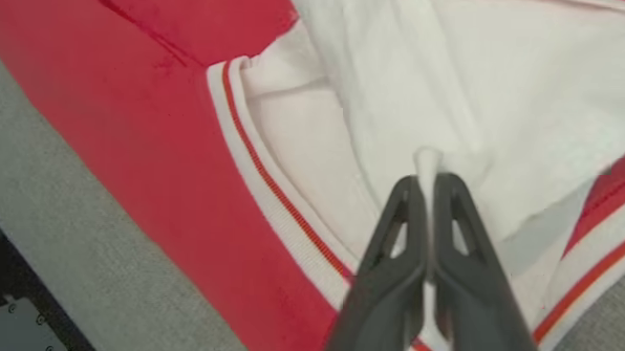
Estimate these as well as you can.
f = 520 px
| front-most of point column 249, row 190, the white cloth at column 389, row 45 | the white cloth at column 389, row 45 |
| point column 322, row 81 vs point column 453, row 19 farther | point column 322, row 81 |
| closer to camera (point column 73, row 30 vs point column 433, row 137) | point column 433, row 137 |
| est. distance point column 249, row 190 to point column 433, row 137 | 8.0 centimeters |
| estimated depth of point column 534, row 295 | 15.4 centimeters |
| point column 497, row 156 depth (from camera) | 14.0 centimeters |
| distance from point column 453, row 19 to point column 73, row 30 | 17.1 centimeters |
